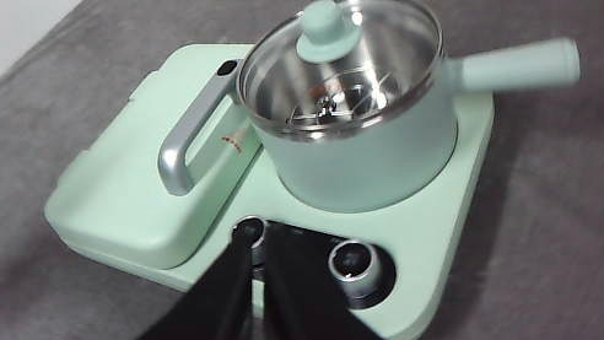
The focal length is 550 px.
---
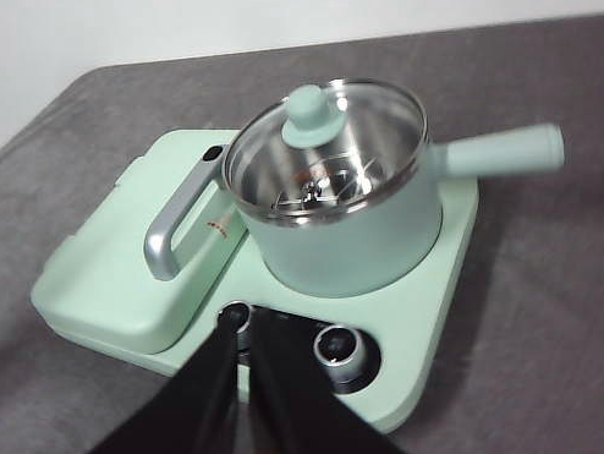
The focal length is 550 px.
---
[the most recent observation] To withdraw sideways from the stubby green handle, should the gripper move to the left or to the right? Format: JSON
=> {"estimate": "left"}
